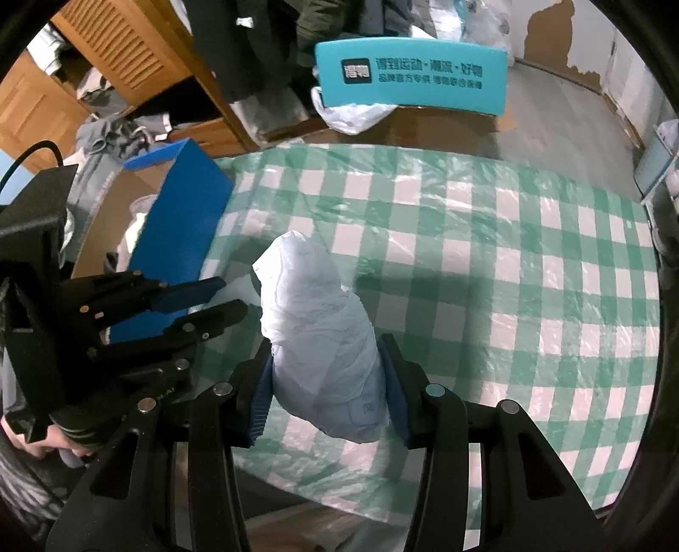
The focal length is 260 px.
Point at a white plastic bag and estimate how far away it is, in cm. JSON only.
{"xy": [329, 374], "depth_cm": 8.7}
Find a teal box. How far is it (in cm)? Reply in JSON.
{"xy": [380, 69], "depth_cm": 34.5}
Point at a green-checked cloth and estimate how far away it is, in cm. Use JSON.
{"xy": [514, 280], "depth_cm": 22.1}
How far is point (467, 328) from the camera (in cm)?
22.4
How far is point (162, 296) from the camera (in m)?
0.15
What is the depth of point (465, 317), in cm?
22.9
